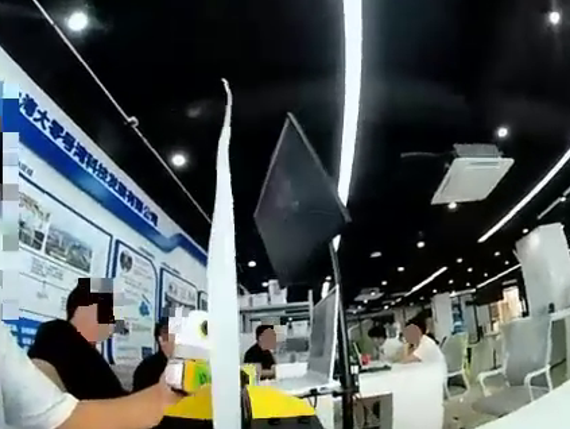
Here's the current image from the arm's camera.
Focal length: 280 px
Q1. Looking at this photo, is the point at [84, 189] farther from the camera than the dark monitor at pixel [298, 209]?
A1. Yes

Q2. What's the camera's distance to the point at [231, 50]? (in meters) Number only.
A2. 1.87

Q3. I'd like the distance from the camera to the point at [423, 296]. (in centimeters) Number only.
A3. 535

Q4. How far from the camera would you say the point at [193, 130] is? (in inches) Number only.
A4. 100

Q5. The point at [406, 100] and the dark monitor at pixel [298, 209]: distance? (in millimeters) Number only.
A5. 2136

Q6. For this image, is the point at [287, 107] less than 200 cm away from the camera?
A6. No

